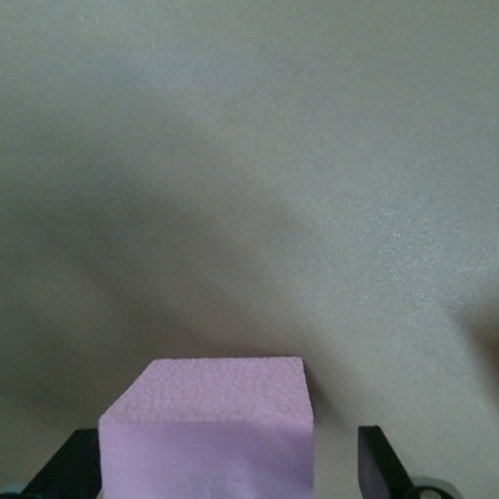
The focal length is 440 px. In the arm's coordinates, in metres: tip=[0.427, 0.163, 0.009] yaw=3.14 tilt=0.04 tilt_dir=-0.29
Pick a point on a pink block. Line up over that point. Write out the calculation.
Pink block: pixel (206, 441)
Going straight down, the gripper lands at: (229, 433)
Error right in the image ≈ -0.001 m
Error up in the image ≈ 0.021 m
Image right, in the arm's axes = (cos(yaw), sin(yaw)) = (cos(3.14), sin(3.14)) = (-1.000, 0.002)
Image up, in the arm's axes = (-sin(yaw), cos(yaw)) = (-0.002, -1.000)
Move = error right × image right + error up × image up = -0.001 × (-1.000, 0.002) + 0.021 × (-0.002, -1.000) = (0.001, -0.021) m
New position = tip + move = (0.427, 0.163) + (0.001, -0.021) = (0.428, 0.142) m
Length of the move = √(0.001² + (-0.021)²) = 0.021 m
Lined up before the move (within 0.02 m)? 0.021 ≥ 0.02, so no
